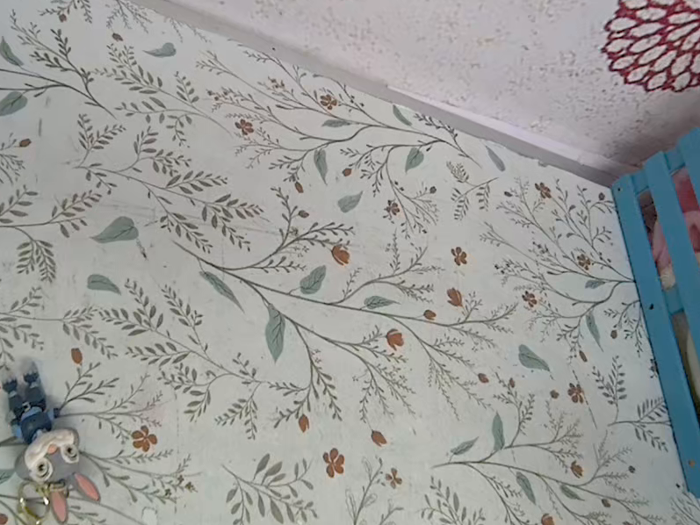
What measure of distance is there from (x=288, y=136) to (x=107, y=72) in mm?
154

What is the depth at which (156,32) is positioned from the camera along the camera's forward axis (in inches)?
19.16

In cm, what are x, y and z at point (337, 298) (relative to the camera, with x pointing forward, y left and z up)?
(46.0, 1.3, -2.6)

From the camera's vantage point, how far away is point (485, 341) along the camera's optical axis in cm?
50.9

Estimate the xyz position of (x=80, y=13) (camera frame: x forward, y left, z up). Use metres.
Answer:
(0.460, 0.224, 0.193)

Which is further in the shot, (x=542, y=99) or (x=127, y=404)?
(x=542, y=99)

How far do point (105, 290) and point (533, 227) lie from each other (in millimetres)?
403

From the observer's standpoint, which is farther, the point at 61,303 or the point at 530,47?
the point at 530,47

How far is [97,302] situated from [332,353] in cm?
17.0

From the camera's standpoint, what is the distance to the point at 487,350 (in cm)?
50.5

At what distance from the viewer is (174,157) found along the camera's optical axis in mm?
444

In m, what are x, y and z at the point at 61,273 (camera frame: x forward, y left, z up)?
(0.370, 0.191, -0.007)

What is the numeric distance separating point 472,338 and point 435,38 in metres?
0.270

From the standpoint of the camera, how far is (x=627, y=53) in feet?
1.940

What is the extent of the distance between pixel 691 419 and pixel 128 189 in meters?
0.506

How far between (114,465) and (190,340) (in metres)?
0.088

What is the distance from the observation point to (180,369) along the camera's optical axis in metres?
0.380

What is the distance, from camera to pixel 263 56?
0.529 meters

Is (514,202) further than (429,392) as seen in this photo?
Yes

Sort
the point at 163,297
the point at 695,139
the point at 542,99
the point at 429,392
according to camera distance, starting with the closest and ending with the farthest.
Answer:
the point at 163,297
the point at 429,392
the point at 695,139
the point at 542,99

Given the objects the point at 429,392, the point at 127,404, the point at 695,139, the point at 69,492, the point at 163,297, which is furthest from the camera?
the point at 695,139

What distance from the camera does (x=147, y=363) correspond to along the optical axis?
37.2 cm

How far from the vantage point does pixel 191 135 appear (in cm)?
46.0
